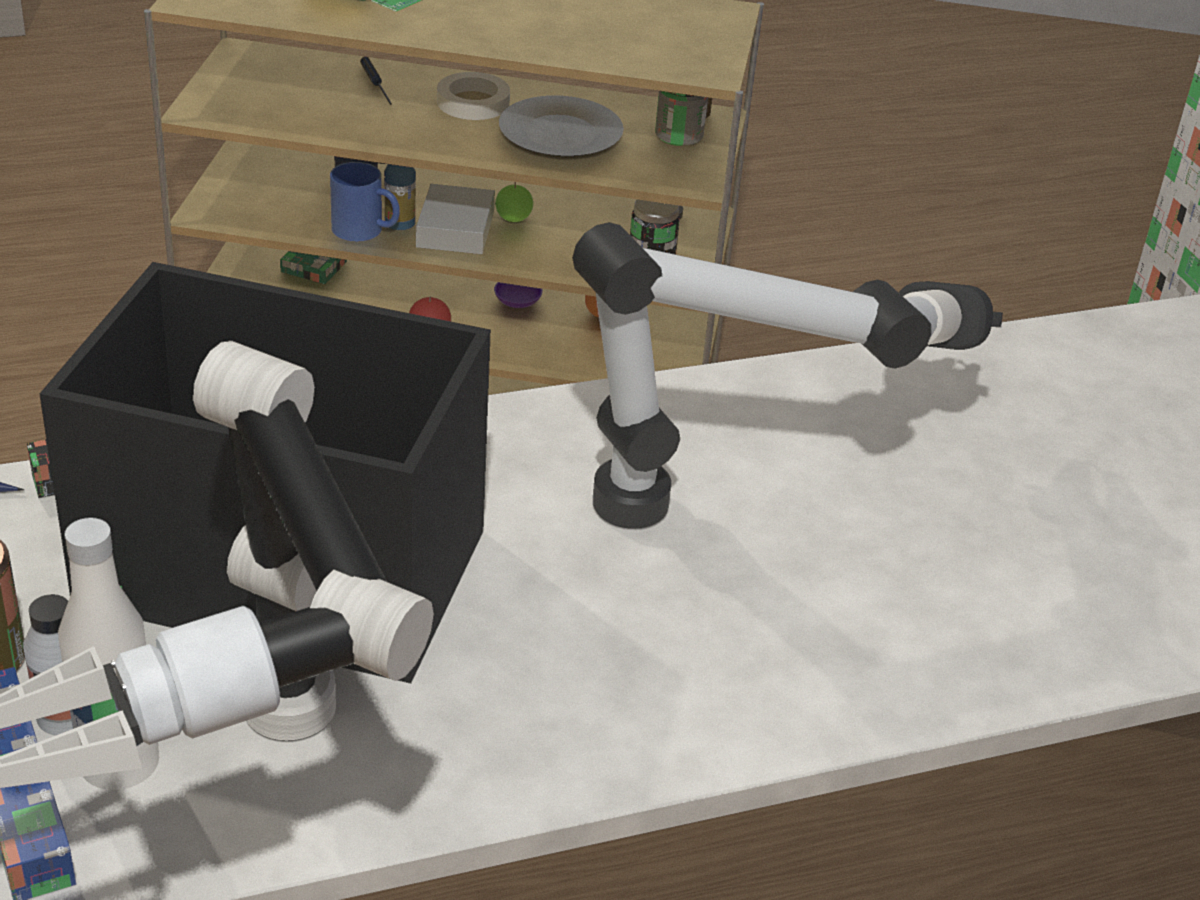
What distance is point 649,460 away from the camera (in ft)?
5.323

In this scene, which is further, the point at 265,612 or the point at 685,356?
the point at 685,356

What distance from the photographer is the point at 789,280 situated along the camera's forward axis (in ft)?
5.050

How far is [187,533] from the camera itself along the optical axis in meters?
1.455

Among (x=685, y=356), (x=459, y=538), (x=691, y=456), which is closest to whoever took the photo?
(x=459, y=538)

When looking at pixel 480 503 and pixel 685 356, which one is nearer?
pixel 480 503

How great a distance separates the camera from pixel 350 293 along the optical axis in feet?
10.032

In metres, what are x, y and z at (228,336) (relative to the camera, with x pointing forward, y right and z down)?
(1.575, -0.319, -0.097)

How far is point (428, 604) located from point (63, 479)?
17.31 inches

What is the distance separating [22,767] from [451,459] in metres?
0.506

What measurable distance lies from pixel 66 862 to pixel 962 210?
285.3cm

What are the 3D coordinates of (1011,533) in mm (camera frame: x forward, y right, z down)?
(1696, 380, 77)

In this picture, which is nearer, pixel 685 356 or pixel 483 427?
pixel 483 427

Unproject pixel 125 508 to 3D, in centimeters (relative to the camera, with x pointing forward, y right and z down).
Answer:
(145.6, -37.6, 4.6)

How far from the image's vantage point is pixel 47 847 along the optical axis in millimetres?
1290

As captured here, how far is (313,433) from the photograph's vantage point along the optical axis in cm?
161.6

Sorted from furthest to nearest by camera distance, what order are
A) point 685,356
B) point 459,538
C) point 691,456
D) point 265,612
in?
point 685,356
point 691,456
point 459,538
point 265,612

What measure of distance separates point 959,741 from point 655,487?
14.13 inches

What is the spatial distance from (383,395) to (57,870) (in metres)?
0.482

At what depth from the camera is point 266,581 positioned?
52.88 inches

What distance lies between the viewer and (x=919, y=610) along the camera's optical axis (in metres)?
1.605

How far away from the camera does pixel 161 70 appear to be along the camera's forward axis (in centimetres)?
404.7

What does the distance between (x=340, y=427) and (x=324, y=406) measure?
0.079 feet
